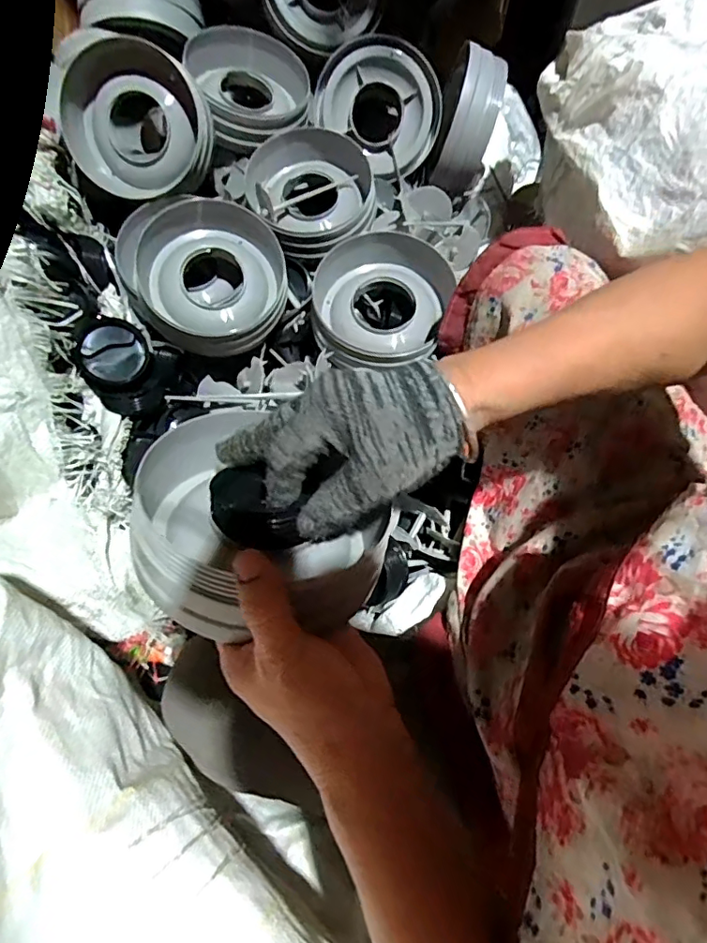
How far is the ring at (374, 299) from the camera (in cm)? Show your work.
Opposite edges: (312, 287), (455, 287)
Real size ≈ 15.9 cm
Size in pixels = 455 - 312 = 143 px
Focal length ≈ 530 px
Distance from the camera = focal length × real size / size in pixels = 530 × 15.9 / 143 = 58.9 cm
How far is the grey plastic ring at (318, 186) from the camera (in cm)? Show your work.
Opposite edges: (274, 135), (345, 238)
Real size ≈ 15.3 cm
Size in pixels = √((345 - 274)² + (238 - 135)²) = 125 px
Distance from the camera = focal length × real size / size in pixels = 530 × 15.3 / 125 = 64.9 cm
